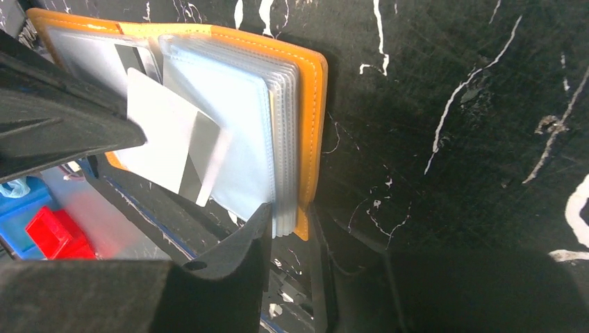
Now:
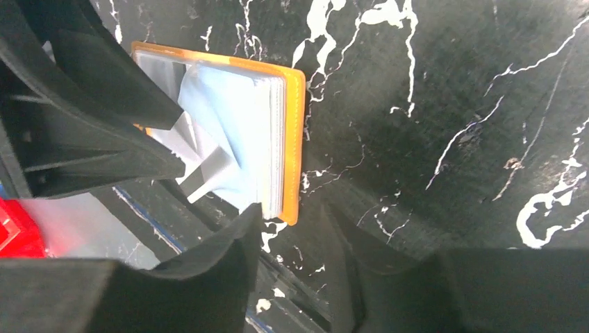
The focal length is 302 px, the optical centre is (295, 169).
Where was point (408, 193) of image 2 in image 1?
[403, 181]
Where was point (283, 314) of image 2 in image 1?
[296, 320]
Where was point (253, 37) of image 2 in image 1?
[190, 5]
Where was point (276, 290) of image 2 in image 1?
[284, 295]
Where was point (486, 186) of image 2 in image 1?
[510, 163]
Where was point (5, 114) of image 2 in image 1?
out of view
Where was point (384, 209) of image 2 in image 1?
[377, 203]
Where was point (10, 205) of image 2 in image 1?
[59, 215]
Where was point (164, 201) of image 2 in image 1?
[165, 205]
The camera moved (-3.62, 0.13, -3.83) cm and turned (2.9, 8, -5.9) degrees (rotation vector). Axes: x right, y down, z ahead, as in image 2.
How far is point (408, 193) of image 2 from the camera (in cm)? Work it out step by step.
In image 1: (403, 181)
Lens distortion: small
With the camera's turn undone = (403, 181) rotated by (-2.9, -8, 5.9) degrees = (355, 204)
Shift in x = 355 - 408 = -53 px
Pixels from centre = 355 - 295 = 60 px
Depth = (focal length × move right - pixels from centre × move ahead) / shift = (302 × (-3.62) - 60 × (-3.83)) / (-53) = (-1093.24 - (-229.8)) / (-53) = -863.44 / (-53) = 16.3 cm
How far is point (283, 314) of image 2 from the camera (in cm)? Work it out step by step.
In image 1: (296, 320)
Lens distortion: small
With the camera's turn undone = (296, 320) rotated by (-2.9, -8, 5.9) degrees = (236, 339)
Shift in x = 236 - 283 = -47 px
Pixels from centre = 236 - 295 = -59 px
Depth = (focal length × move right - pixels from centre × move ahead) / shift = (302 × (-3.62) - (-59) × (-3.83)) / (-47) = (-1093.24 - 225.97) / (-47) = -1319.21 / (-47) = 28.1 cm
